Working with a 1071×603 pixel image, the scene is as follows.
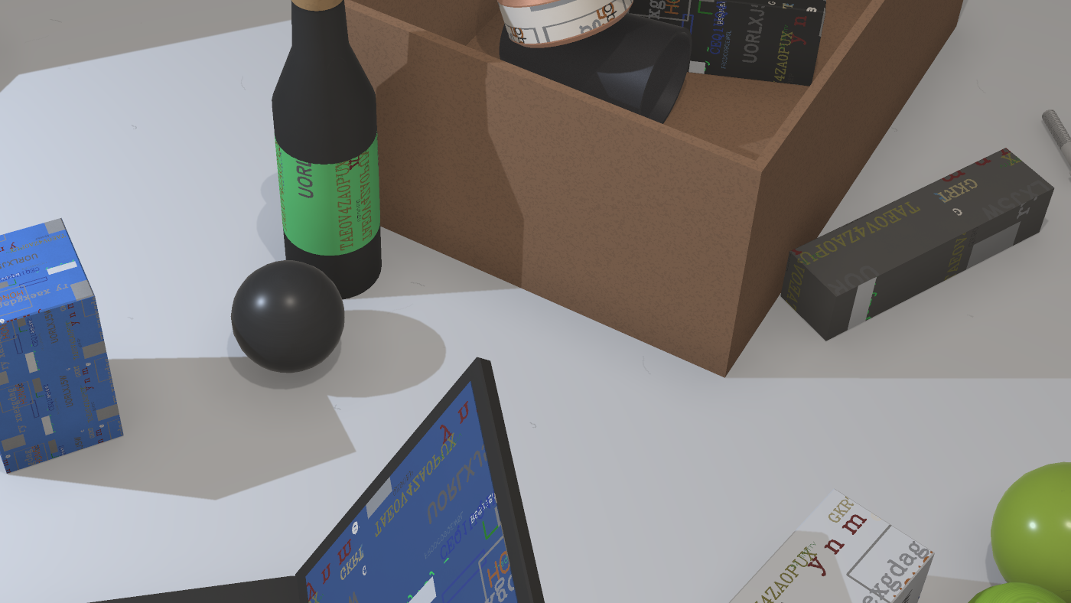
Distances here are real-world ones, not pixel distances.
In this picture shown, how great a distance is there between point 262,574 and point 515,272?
0.260m

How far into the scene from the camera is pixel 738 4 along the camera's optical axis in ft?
4.032

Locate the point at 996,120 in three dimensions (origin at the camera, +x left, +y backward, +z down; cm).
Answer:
(-32.3, -126.1, -12.7)

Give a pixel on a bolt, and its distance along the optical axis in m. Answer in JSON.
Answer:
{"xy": [1058, 133], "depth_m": 1.237}

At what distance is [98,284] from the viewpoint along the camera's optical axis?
3.679ft

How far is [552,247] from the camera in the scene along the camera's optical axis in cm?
109.2

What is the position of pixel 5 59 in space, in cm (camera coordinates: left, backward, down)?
(37.2, -126.4, -17.0)

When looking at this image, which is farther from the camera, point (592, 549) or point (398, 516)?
point (592, 549)

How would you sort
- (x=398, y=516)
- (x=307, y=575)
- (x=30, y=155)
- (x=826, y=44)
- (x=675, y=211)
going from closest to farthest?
(x=398, y=516) → (x=307, y=575) → (x=675, y=211) → (x=30, y=155) → (x=826, y=44)

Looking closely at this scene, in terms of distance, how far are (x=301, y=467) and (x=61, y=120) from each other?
347 mm

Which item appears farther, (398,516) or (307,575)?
(307,575)

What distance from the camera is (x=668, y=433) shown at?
105.8cm

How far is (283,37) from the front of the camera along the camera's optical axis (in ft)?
4.241

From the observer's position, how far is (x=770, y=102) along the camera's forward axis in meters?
1.259

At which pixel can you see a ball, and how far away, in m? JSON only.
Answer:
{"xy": [288, 316], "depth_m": 1.031}

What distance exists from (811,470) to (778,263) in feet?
0.435

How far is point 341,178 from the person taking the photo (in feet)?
3.432

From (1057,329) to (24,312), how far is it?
2.045 ft

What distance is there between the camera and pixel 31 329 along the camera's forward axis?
950mm
